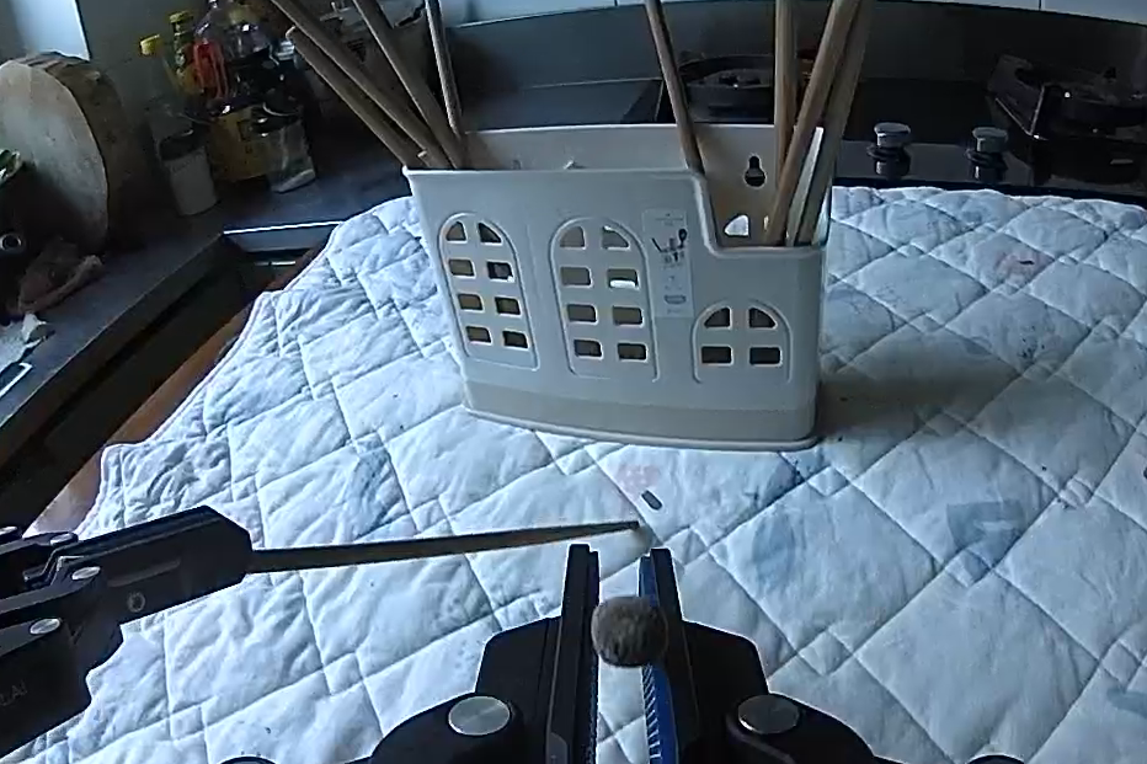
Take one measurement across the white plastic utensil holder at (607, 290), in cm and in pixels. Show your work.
Physical size ≈ 15.8 cm
Edge pixels: (614, 126), (614, 438)
Size in pixels = 438 - 126 = 312 px
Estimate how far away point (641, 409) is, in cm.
37.5
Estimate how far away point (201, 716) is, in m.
0.271
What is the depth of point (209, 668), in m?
0.290
